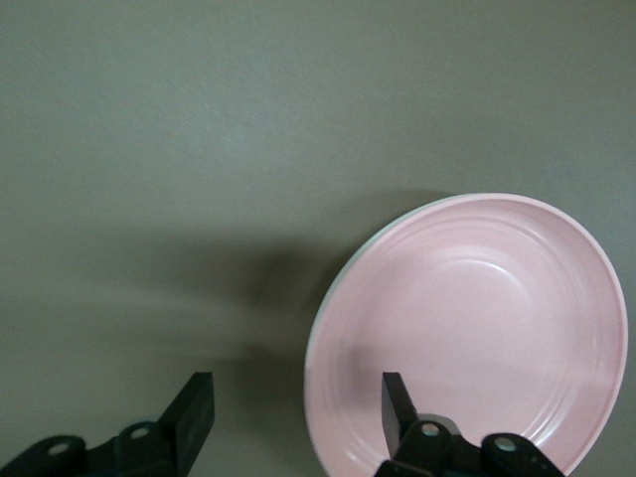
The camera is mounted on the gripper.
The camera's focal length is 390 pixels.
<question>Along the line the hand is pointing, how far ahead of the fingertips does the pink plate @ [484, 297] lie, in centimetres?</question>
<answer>7.0</answer>
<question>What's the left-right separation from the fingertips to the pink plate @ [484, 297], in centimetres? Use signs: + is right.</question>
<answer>10.9</answer>
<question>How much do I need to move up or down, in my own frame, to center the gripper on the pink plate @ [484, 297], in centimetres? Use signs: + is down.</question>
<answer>-2.3</answer>
